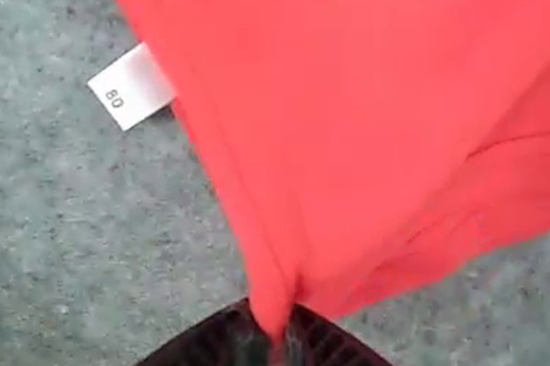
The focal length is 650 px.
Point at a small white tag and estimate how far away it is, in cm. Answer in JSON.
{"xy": [125, 85], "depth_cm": 16.8}
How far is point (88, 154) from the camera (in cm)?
17.2
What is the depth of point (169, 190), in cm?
18.0
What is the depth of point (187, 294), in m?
0.192
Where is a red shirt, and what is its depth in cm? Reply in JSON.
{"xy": [421, 55], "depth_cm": 15.1}
